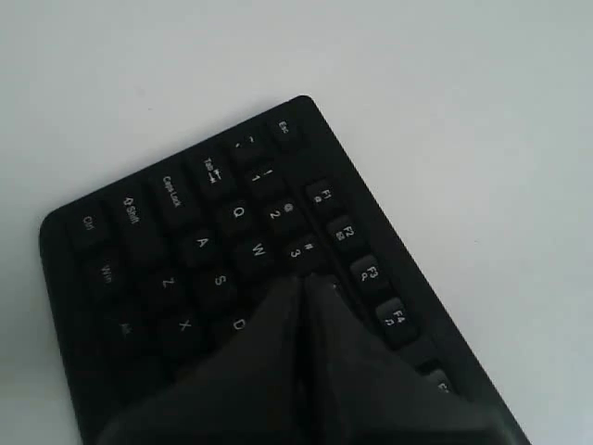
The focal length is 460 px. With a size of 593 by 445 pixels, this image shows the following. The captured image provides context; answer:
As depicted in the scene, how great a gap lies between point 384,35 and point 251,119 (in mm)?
93

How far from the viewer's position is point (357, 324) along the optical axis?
0.089 m

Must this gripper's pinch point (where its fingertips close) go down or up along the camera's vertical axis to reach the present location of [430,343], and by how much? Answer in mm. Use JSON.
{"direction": "down", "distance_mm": 19}

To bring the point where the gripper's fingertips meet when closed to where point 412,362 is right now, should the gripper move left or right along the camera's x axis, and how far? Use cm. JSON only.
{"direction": "right", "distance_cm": 4.2}

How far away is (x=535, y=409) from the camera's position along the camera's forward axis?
0.182 m

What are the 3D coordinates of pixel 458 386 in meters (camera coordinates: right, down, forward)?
(0.059, 0.066, 0.167)

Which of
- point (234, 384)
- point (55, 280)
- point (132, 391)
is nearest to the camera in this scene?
point (234, 384)

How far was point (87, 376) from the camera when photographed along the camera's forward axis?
0.587ft

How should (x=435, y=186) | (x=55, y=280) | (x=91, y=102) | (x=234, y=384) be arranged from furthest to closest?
(x=91, y=102)
(x=435, y=186)
(x=55, y=280)
(x=234, y=384)

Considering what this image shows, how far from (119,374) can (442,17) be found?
238mm

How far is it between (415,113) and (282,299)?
0.532ft

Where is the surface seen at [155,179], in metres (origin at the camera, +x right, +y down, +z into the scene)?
(-0.063, -0.011, 0.205)

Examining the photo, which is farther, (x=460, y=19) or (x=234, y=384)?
(x=460, y=19)

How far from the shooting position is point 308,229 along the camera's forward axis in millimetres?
192

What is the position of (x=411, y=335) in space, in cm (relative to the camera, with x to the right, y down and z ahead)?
(4.4, 5.0, 17.4)

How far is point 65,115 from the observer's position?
9.34 inches

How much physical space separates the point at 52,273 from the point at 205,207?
0.070m

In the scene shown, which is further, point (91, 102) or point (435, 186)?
point (91, 102)

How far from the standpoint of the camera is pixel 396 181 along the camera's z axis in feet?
0.720

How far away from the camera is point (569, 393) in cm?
18.4

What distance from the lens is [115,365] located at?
17.8 centimetres

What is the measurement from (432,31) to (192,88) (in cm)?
13.4

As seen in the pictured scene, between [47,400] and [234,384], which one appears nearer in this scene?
[234,384]

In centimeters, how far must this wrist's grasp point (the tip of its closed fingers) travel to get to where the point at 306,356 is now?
1.6

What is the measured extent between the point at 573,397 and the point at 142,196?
19.7cm

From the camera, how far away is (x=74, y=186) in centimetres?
22.2

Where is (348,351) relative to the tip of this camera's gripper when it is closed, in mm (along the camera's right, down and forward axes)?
(7, -9, -42)
